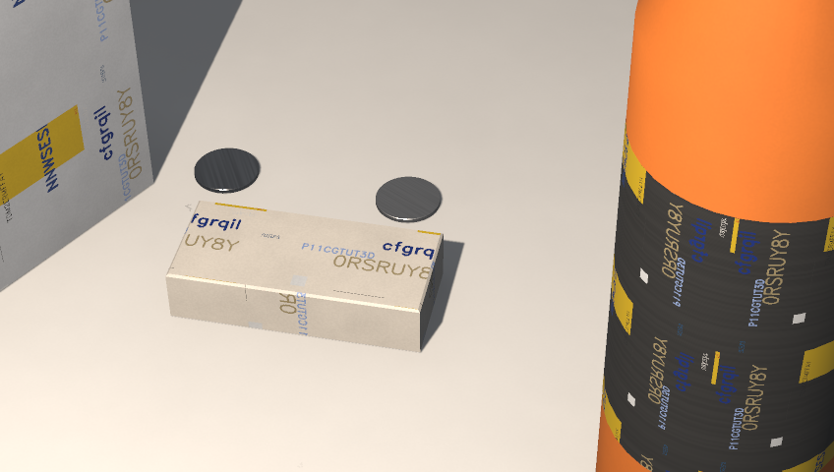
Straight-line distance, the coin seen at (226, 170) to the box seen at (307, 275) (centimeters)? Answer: 8.9
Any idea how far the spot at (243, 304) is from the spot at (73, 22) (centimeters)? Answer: 11.4
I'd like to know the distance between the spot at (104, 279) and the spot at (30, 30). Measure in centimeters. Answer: 10.2
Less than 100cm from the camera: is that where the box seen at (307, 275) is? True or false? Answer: true
